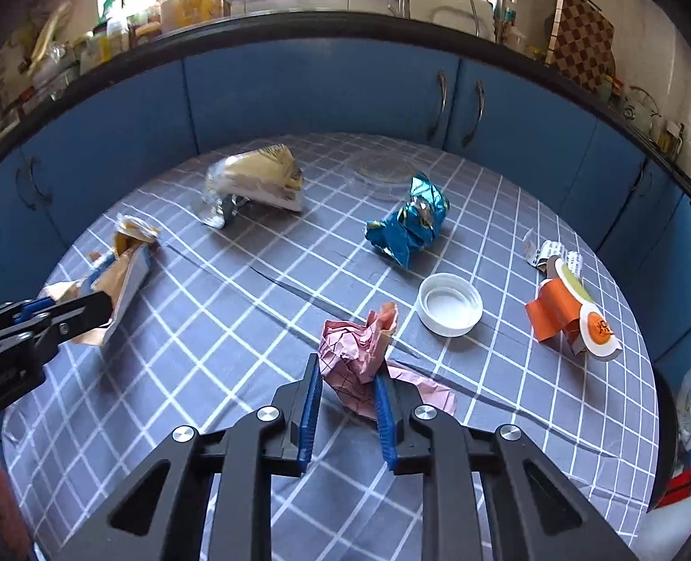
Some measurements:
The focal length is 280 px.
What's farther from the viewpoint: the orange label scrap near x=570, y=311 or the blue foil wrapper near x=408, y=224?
the blue foil wrapper
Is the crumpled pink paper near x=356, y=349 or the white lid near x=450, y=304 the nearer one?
the crumpled pink paper
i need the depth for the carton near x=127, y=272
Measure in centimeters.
roughly 14.7 centimetres
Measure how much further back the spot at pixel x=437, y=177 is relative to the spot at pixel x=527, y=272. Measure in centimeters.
roughly 8.7 centimetres
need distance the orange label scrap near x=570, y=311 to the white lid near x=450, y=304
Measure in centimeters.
roughly 7.8 centimetres
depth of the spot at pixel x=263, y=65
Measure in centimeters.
roughly 26.6 centimetres
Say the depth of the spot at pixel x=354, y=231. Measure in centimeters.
roughly 21.0 centimetres
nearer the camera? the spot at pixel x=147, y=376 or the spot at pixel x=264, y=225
the spot at pixel x=147, y=376
